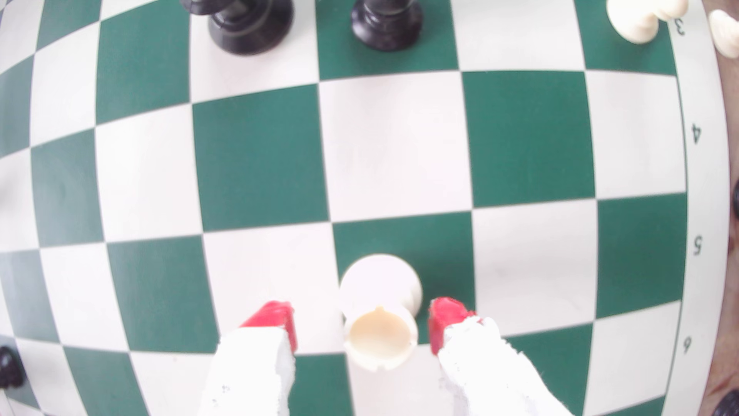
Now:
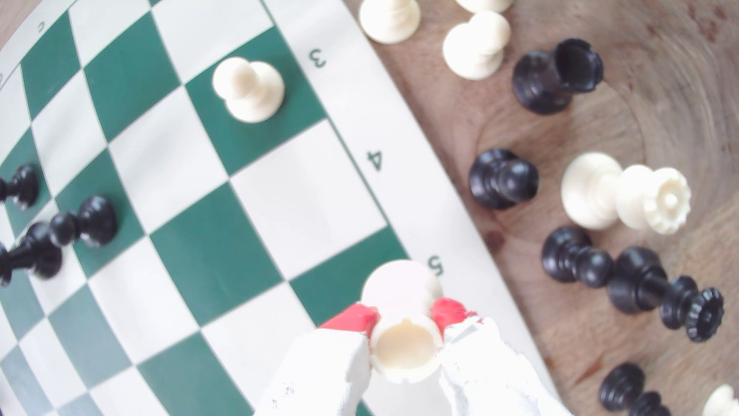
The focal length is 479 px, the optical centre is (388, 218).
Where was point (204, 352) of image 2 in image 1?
[461, 238]
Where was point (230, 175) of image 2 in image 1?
[587, 68]
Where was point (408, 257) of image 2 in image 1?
[686, 227]
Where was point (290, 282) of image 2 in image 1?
[598, 201]
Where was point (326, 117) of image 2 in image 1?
[675, 76]
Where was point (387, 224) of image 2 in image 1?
[685, 192]
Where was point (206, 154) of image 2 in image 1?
[569, 34]
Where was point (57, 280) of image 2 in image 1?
[256, 62]
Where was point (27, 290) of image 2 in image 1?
[178, 57]
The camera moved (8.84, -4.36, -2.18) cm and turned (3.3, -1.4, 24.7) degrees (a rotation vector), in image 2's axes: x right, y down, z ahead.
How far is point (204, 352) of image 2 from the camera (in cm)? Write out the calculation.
In image 1: (461, 238)
Lens distortion: too large to triangulate
Depth ≈ 14.8 cm
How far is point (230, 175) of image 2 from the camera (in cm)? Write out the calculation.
In image 1: (587, 68)
Lens distortion: too large to triangulate
Depth ≈ 14.4 cm
